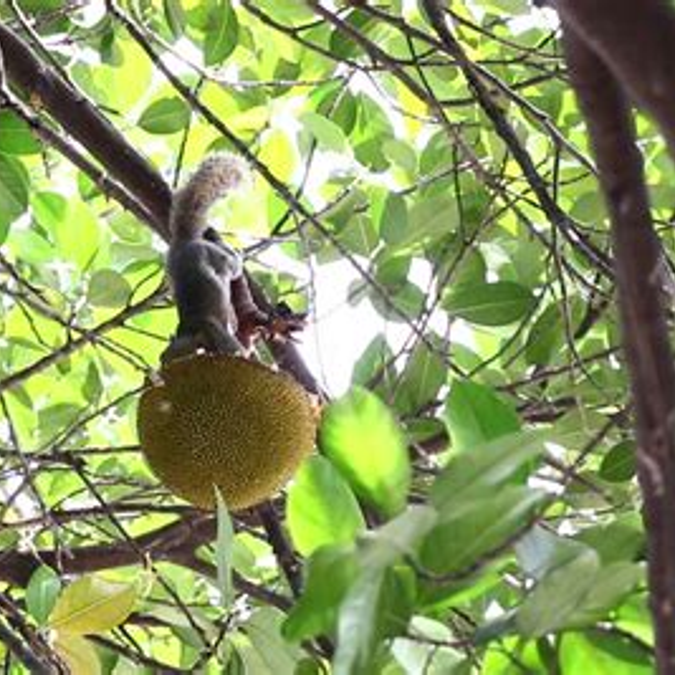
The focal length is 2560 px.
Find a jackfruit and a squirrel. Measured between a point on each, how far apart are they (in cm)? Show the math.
Jackfruit: pixel (226, 428), depth ≈ 281.6 cm
Squirrel: pixel (203, 264), depth ≈ 285.5 cm
Gap in the image plane ≈ 18.4 cm
Depth gap = 285.5 − 281.6 = 3.9 cm
Distance = √(gap in the image plane² + depth gap²) = √(18.4² + 3.9²) = 18.8 cm
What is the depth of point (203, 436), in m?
2.824
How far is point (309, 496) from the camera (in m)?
2.034
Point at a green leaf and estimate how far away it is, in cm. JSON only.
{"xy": [367, 448], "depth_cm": 200.5}
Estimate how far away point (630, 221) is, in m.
1.759
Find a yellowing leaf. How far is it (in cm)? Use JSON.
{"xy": [94, 605], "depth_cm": 273.4}
